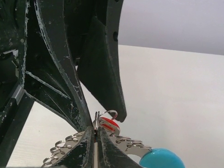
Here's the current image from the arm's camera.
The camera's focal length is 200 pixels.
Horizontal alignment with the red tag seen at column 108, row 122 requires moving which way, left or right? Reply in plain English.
My answer: right.
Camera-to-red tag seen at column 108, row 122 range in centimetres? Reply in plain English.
It's roughly 17.5 cm from the lens.
